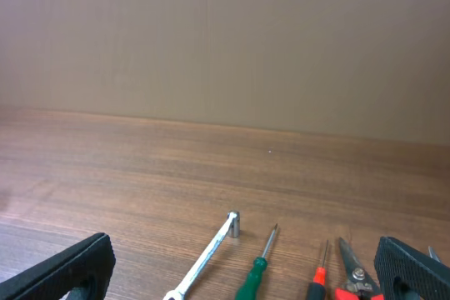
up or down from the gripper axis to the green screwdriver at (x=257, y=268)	Down.
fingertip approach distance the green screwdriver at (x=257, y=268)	13.2 cm.
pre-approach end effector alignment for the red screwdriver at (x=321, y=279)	Right 7.7 cm, then down 16.2 cm.
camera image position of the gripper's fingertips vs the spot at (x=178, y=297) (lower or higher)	Higher.
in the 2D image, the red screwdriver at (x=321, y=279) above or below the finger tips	Below.
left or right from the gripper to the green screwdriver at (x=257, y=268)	Right.
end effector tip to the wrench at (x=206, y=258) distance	22.5 cm.
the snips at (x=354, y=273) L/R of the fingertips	Right.
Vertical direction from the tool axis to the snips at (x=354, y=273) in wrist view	Down.
